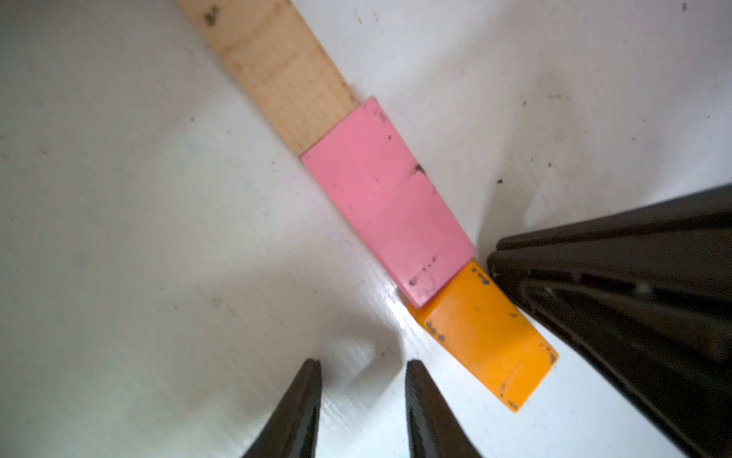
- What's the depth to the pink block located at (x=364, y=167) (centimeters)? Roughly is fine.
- Maybe 8 centimeters.
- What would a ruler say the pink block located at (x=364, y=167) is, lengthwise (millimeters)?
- 59 millimeters end to end.
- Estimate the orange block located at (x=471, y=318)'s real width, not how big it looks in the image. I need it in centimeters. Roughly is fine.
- That'd be about 3 centimeters.
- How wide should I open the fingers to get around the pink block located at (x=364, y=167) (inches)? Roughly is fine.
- roughly 1 inch
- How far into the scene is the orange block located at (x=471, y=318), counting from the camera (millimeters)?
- Looks like 90 millimeters.
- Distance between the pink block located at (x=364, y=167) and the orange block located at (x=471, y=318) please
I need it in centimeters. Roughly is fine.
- Around 6 centimeters, point to point.
